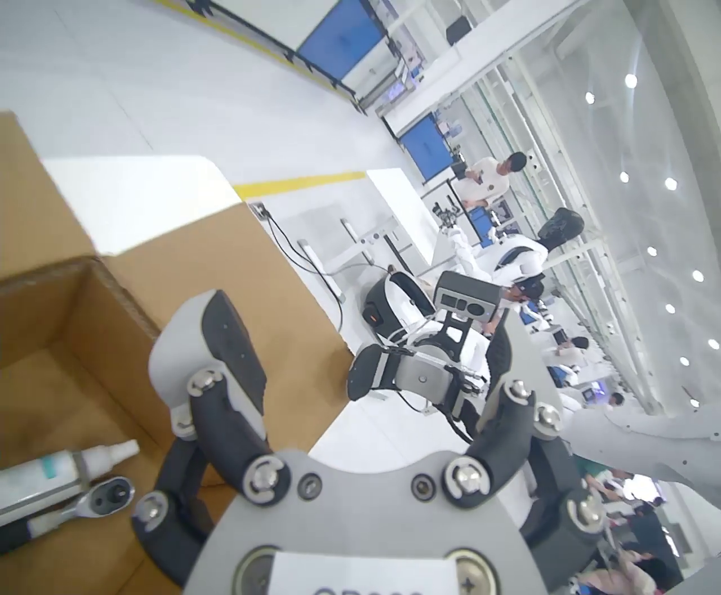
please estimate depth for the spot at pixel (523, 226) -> Estimated at 672cm.
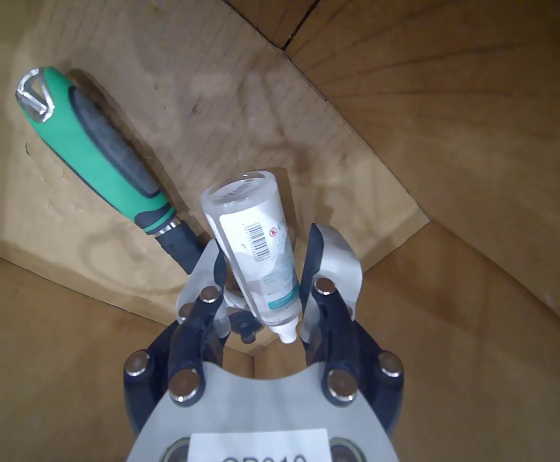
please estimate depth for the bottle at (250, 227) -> Estimated at 10cm.
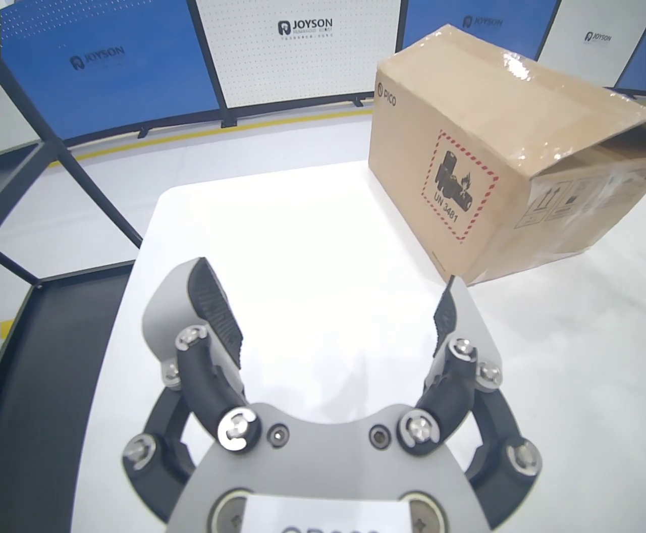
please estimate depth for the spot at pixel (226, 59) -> Estimated at 173cm.
